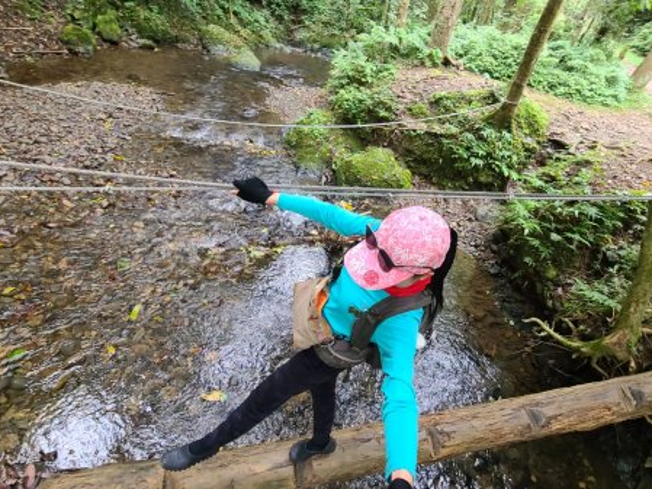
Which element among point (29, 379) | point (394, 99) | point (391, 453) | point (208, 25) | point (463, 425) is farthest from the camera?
point (208, 25)

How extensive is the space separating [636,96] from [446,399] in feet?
38.1

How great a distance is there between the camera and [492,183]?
745 centimetres

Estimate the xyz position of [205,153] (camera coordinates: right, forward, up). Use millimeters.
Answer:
(-2172, 8031, 1659)

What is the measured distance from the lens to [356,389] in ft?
14.4

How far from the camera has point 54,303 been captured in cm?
448

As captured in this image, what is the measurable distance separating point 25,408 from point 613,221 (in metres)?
6.79

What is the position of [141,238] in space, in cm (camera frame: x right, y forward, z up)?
(-227, 552, 7)

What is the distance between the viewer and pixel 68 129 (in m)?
7.32

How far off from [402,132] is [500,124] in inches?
69.1

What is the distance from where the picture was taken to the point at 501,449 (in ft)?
13.4

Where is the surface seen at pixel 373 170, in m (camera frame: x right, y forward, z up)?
(0.81, 7.27, 1.24)

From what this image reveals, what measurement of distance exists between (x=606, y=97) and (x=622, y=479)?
33.5 feet

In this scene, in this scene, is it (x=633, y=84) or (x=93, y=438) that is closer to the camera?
(x=93, y=438)

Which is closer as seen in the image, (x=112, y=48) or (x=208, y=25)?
(x=112, y=48)

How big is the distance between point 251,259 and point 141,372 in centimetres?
200

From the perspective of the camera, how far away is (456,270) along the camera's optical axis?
6.21 meters

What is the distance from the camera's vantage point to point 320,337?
7.89 ft

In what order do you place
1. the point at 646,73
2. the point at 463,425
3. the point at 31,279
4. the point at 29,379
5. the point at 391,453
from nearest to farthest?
the point at 391,453
the point at 463,425
the point at 29,379
the point at 31,279
the point at 646,73

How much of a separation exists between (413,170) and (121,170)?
4927mm

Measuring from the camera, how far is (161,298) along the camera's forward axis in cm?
483

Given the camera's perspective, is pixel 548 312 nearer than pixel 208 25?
Yes

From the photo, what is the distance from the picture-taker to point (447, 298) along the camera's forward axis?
5.73m
